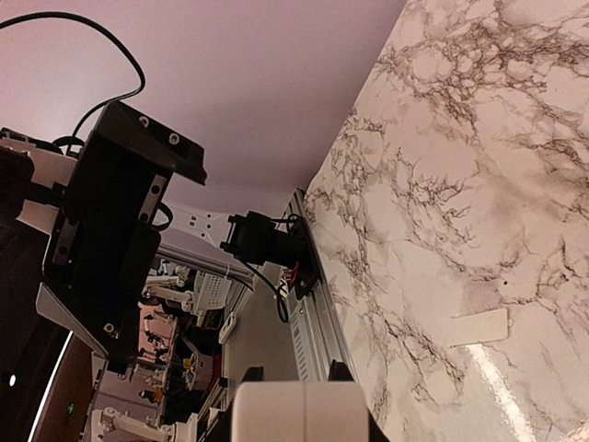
Looking through the camera, point (x=518, y=82) is about 233 millimeters away.
The distance of point (x=287, y=368) from point (x=375, y=407) is about 239 millimeters.
Point (x=272, y=243) appears at a camera distance of 567 millimeters.
Looking at point (x=208, y=52) and point (x=375, y=407), the one further back is point (x=208, y=52).
Looking through the camera, point (x=287, y=368) is about 496 millimeters away.
The range offset of point (x=534, y=191) beyond point (x=73, y=195) is 50 millimeters.
